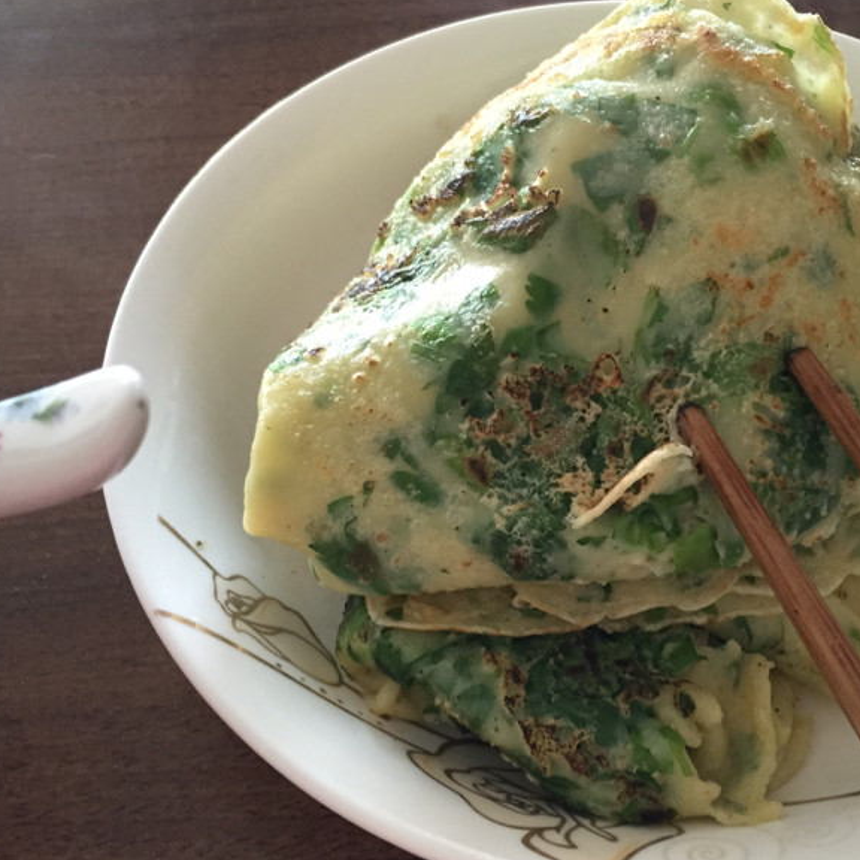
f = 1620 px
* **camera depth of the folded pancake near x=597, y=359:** 297 mm
